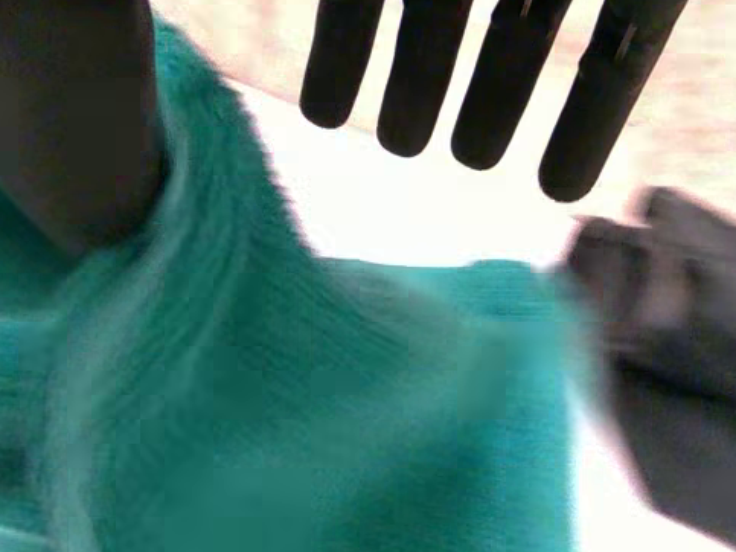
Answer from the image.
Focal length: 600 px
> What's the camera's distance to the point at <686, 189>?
Roughly 593 millimeters.
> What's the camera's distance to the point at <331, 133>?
Roughly 583 millimeters.
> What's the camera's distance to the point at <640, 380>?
Roughly 244 millimeters.
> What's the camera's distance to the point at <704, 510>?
Roughly 214 millimeters.
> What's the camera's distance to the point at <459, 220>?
Roughly 458 millimeters.
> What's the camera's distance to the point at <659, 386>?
Roughly 236 millimeters.
